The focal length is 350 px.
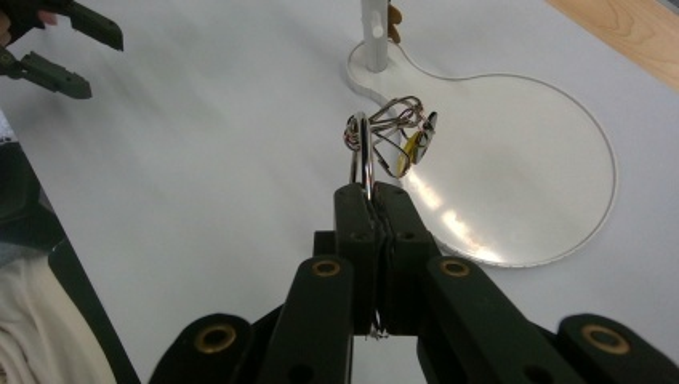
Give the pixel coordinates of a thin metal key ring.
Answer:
(362, 151)

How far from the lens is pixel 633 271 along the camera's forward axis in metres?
0.262

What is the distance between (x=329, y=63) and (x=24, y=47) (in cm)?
37.5

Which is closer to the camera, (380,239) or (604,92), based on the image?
(380,239)

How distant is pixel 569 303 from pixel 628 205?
9.3 centimetres

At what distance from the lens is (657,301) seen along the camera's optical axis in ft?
0.834

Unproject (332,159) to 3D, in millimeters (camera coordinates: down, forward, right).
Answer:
(-30, 320, -6)

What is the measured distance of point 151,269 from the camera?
31.5 centimetres

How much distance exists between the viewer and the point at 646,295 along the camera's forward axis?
25.6 centimetres

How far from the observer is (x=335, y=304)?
2.47 inches

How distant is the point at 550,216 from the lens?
0.884ft

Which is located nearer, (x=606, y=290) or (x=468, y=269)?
(x=468, y=269)

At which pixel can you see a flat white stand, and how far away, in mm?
[513, 160], 285 mm

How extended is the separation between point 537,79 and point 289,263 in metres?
0.269

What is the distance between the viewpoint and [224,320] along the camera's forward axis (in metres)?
0.061

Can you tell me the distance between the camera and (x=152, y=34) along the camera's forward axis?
39.4 centimetres

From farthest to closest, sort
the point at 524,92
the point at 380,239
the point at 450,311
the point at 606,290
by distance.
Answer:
the point at 524,92
the point at 606,290
the point at 380,239
the point at 450,311

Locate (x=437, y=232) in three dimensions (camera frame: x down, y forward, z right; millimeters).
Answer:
(33, 277, 79)

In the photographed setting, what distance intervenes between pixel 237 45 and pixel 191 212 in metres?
0.185
